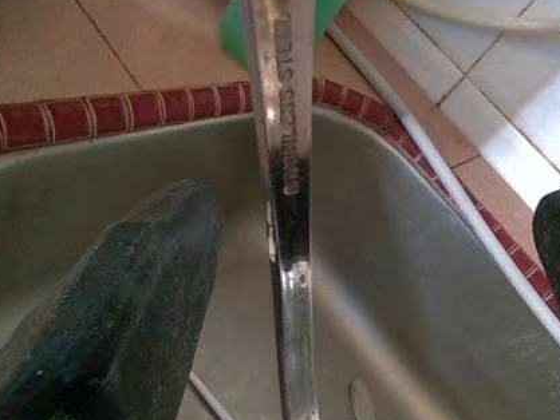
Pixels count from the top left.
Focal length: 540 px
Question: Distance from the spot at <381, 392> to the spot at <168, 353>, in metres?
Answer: 0.367m

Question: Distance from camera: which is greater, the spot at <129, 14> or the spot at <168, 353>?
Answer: the spot at <129, 14>

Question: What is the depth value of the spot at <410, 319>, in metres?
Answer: 0.402m

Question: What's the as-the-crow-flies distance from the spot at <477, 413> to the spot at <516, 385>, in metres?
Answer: 0.042m

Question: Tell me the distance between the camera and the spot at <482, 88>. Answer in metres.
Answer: 0.409m

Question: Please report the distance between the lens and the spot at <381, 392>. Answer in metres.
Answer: 0.410m

